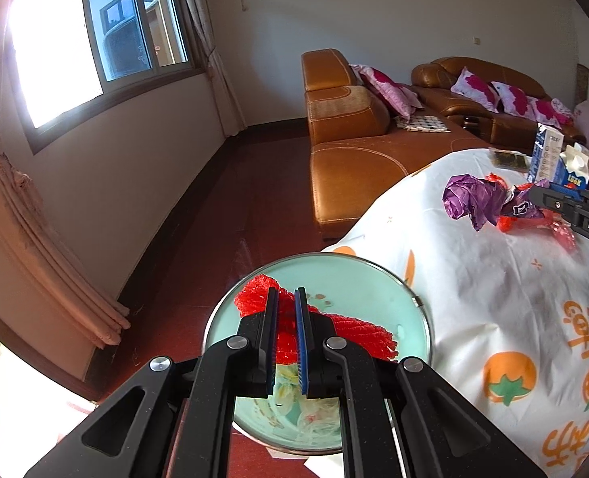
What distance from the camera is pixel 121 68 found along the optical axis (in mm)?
957

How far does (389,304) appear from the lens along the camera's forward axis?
0.27 metres

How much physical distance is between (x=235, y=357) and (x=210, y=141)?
229.6cm

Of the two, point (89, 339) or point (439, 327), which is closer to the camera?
point (439, 327)

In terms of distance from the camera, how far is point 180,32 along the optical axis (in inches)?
57.88

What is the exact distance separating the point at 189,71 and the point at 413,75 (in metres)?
2.20

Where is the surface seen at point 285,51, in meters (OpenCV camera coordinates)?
(-0.074, -1.908, 2.007)

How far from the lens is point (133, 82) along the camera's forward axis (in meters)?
1.06

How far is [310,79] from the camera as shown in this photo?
1219mm

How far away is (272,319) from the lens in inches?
3.88

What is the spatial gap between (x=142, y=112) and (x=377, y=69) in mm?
2280

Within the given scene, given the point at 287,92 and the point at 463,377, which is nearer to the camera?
the point at 463,377

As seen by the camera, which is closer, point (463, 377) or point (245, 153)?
point (463, 377)

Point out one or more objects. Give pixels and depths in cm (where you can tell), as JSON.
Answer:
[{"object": "red foam fruit net", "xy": [338, 330]}, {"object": "open mint-green trash bin", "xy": [366, 288], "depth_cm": 29.0}]

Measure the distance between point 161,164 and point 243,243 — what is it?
2.455ft

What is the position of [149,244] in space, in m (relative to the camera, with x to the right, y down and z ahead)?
(-0.801, 0.035, 1.218)

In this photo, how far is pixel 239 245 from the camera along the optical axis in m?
1.32

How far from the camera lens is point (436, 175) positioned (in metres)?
0.37
